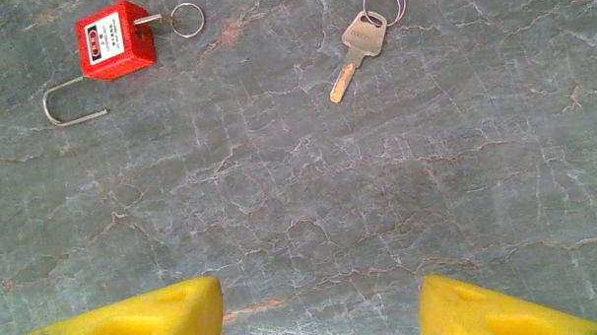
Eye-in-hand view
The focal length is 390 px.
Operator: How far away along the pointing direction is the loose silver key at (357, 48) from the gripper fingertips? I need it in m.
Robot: 0.147
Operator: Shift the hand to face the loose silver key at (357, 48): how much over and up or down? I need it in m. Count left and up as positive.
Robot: -0.020, 0.030
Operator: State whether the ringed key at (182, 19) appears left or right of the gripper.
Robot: left
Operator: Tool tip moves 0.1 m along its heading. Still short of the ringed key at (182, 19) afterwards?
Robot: yes
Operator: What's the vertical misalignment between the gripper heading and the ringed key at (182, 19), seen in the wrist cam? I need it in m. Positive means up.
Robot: 0.039
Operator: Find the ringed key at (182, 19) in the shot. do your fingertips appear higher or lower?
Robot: lower
